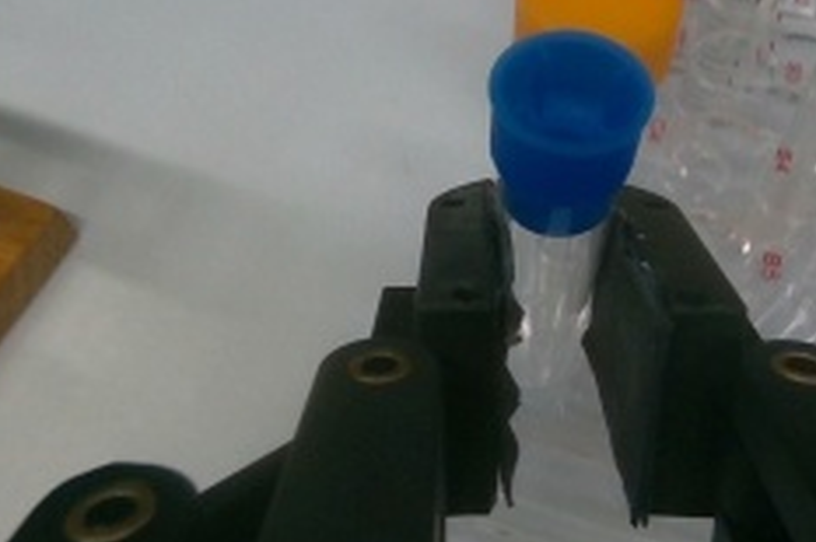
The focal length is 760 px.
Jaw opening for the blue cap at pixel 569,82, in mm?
12
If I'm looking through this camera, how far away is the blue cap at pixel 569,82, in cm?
6.6
